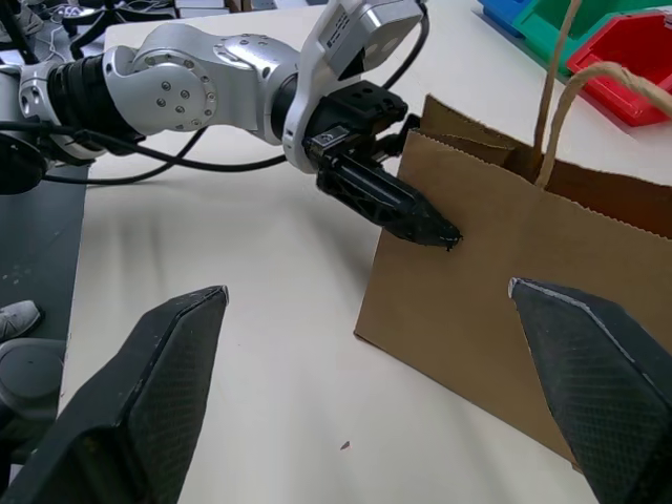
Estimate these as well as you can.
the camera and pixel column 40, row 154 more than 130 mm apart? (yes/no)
yes
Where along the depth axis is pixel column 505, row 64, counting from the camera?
530 mm
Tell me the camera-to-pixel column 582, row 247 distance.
168 mm
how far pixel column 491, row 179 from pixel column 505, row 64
440 mm
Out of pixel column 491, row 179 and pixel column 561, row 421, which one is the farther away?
pixel column 491, row 179
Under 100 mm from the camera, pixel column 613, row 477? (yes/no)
yes
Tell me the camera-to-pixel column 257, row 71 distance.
250 mm
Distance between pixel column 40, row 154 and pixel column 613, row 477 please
337 mm
